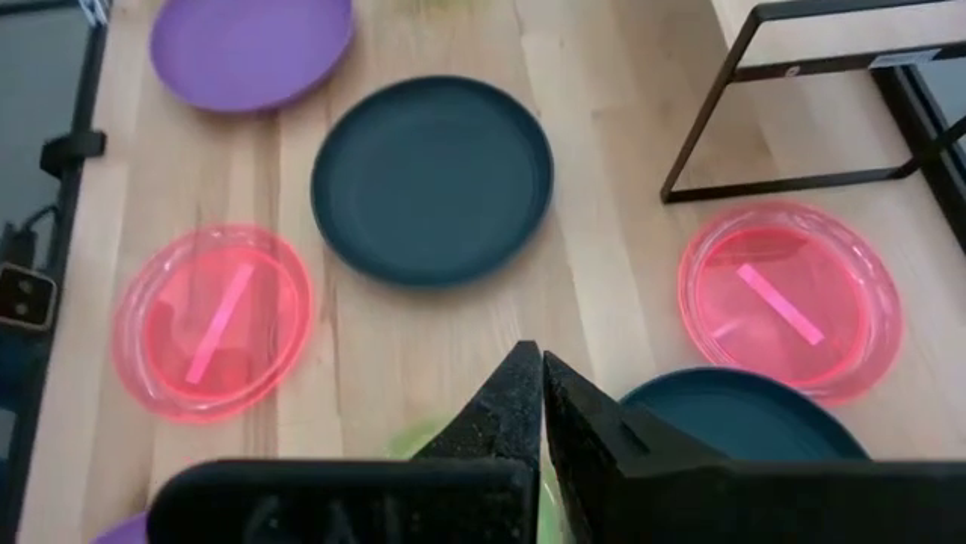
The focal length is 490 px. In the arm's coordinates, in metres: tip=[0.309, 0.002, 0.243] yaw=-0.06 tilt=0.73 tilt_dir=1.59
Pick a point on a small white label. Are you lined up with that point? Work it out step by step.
Small white label: at (916, 58)
Spot straight below the gripper: (528, 431)
Error right in the picture ≈ 0.222 m
Error up in the picture ≈ 0.189 m
Picture right, in the arm's axes = (cos(yaw), sin(yaw)) = (cos(-0.06), sin(-0.06)) = (0.998, -0.060)
Picture up, in the arm's axes = (-sin(yaw), cos(yaw)) = (0.060, 0.998)
Move = error right · picture right + error up · picture up = 0.222 · (0.998, -0.060) + 0.189 · (0.060, 0.998) = (0.233, 0.175) m
Target = tip + move = (0.309, 0.002) + (0.233, 0.175) = (0.542, 0.177) m
Distance to move = √(0.233² + 0.175²) = 0.291 m
Lined up (within 0.02 m)? 0.291 ≥ 0.02, so no
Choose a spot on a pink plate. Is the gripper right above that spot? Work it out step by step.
Pink plate: at (787, 287)
Spot straight below the gripper: (528, 431)
Error right in the picture ≈ 0.201 m
Error up in the picture ≈ 0.103 m
Picture right, in the arm's axes = (cos(yaw), sin(yaw)) = (cos(-0.06), sin(-0.06)) = (0.998, -0.060)
Picture up, in the arm's axes = (-sin(yaw), cos(yaw)) = (0.060, 0.998)
Move = error right · picture right + error up · picture up = 0.201 · (0.998, -0.060) + 0.103 · (0.060, 0.998) = (0.207, 0.091) m
Target = tip + move = (0.309, 0.002) + (0.207, 0.091) = (0.516, 0.093) m
Distance to move = √(0.207² + 0.091²) = 0.226 m
Lined up (within 0.02 m)? 0.226 ≥ 0.02, so no
